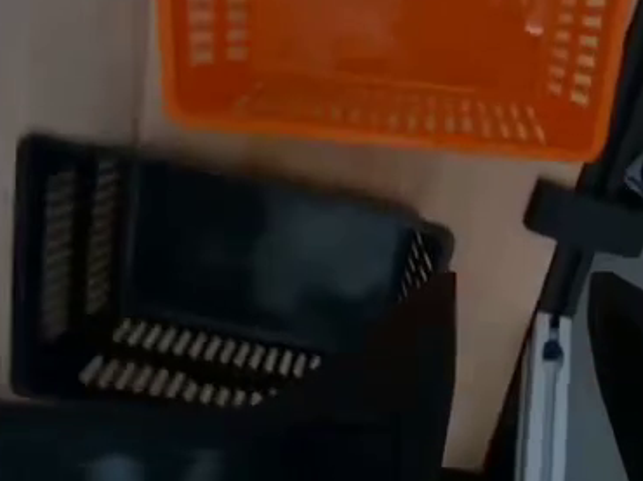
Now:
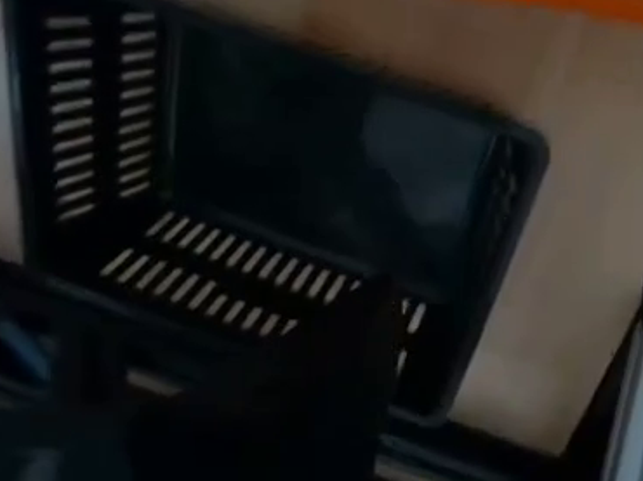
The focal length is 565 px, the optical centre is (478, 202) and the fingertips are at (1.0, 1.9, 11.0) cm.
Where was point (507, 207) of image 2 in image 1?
[425, 278]
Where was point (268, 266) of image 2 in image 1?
[226, 352]
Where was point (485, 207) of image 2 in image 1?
[405, 279]
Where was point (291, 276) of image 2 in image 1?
[247, 358]
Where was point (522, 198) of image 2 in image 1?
[436, 272]
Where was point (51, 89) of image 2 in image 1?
[46, 230]
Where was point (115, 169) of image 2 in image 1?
[86, 288]
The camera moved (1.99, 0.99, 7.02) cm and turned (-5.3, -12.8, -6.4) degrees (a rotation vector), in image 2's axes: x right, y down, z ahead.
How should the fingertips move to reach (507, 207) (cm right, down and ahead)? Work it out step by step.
In image 1: (425, 278)
Lens distortion: small
With the camera's turn undone = (425, 278) rotated by (5.3, 12.8, 6.4) degrees = (546, 226)
Parallax in x = 546 - 507 = 39 px
Pixels from centre = 546 - 478 = 68 px
Depth = (focal length * move right - pixels from centre * move ahead) / parallax = (565 * 1.99 - 68 * 7.02) / 39 = (1124.35 - 477.36) / 39 = 646.99 / 39 = 16.6 cm
Right of the camera = (x - centre x) * depth / focal length = (507 - 478) * 16.6 / 565 = 0.9 cm
Down from the camera = (y - centre y) * depth / focal length = (207 - 202) * 16.6 / 565 = 0.1 cm
Offset = (right, down, depth) - fingertips = (0.9, 0.1, 16.6) - (1.0, 1.9, 11.0) = (-0.1, -1.8, 5.6) cm
Is that point where the fingertips would close? no
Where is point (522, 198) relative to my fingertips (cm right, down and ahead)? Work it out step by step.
In image 1: (436, 272)
Lens distortion: small
With the camera's turn undone = (436, 272) rotated by (5.3, 12.8, 6.4) degrees = (558, 222)
Parallax in x = 558 - 522 = 36 px
Pixels from centre = 558 - 478 = 80 px
Depth = (focal length * move right - pixels from centre * move ahead) / parallax = (565 * 1.99 - 80 * 7.02) / 36 = (1124.35 - 561.6) / 36 = 562.75 / 36 = 15.6 cm
Right of the camera = (x - centre x) * depth / focal length = (522 - 478) * 15.6 / 565 = 1.2 cm
Down from the camera = (y - centre y) * depth / focal length = (198 - 202) * 15.6 / 565 = -0.1 cm
Offset = (right, down, depth) - fingertips = (1.2, -0.1, 15.6) - (1.0, 1.9, 11.0) = (0.2, -2.0, 4.6) cm
Is that point where the fingertips would close? no
